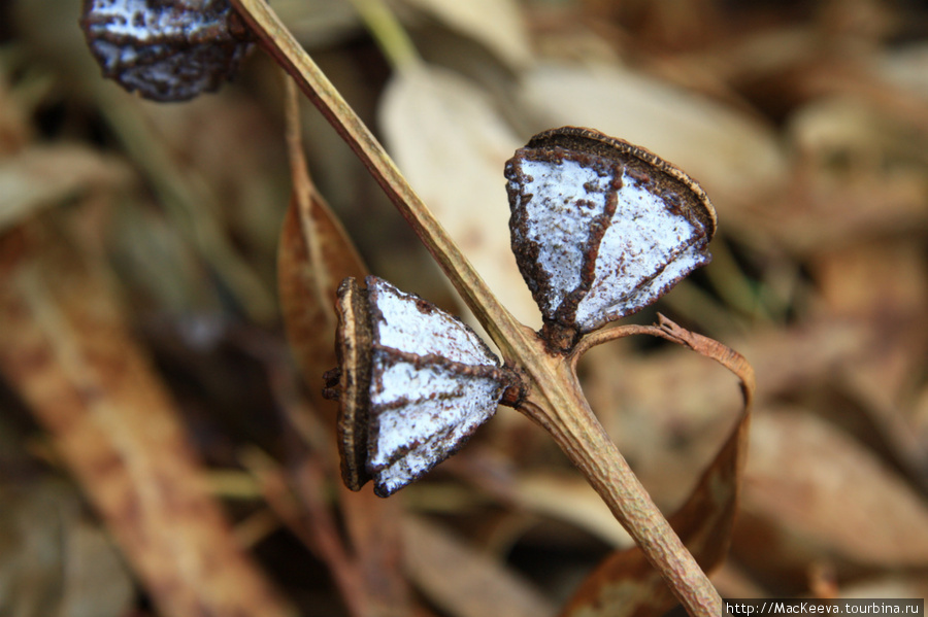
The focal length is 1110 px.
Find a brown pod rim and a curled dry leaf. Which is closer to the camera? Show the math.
Brown pod rim: at (627, 158), depth ≈ 9.8 cm
Curled dry leaf: at (312, 277), depth ≈ 12.3 cm
Compare the depths: 9.8 < 12.3
Closer to the camera: brown pod rim
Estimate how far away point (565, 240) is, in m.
0.099
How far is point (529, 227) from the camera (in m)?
0.100
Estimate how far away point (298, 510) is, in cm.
15.9
